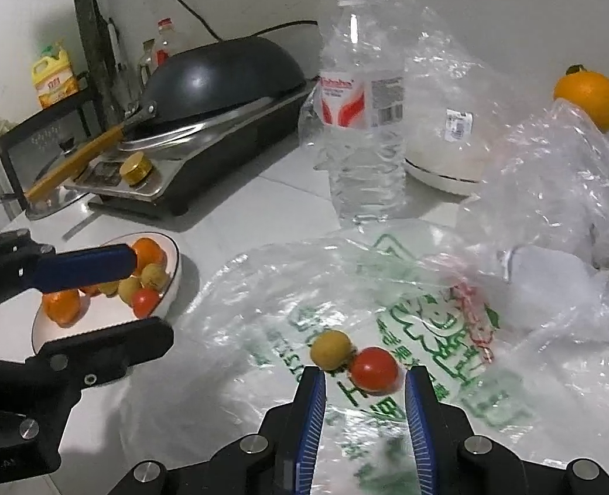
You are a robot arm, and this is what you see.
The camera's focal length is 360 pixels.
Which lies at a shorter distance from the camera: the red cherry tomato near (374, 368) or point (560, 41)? the red cherry tomato near (374, 368)
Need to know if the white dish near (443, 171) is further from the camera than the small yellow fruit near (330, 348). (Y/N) Y
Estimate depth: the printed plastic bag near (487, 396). 17.9 cm
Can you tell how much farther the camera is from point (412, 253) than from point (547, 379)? 6.7 cm
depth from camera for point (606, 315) 15.3 cm
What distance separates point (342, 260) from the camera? 26.5 cm
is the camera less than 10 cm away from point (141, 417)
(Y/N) N
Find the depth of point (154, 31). 82.1 cm
